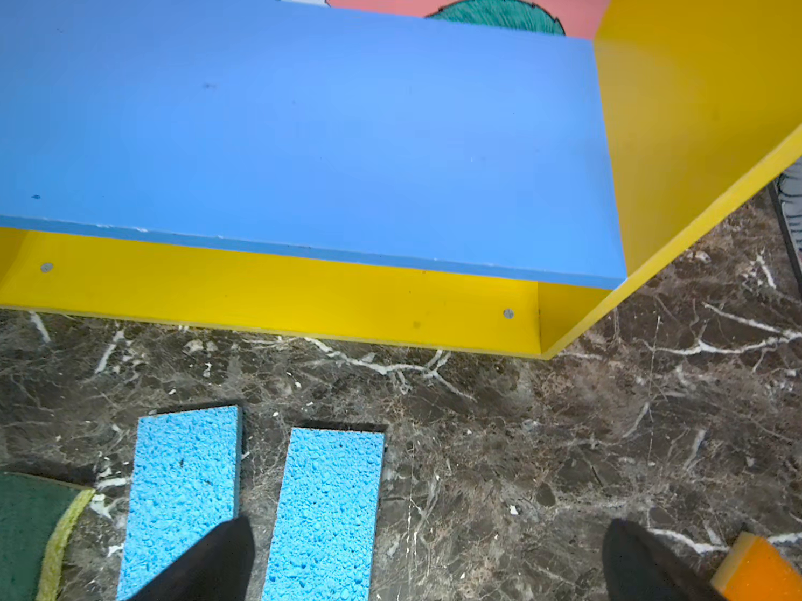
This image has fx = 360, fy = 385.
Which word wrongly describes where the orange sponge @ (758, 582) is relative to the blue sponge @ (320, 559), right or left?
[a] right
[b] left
b
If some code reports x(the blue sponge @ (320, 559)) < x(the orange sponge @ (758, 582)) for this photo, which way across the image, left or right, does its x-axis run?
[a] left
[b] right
b
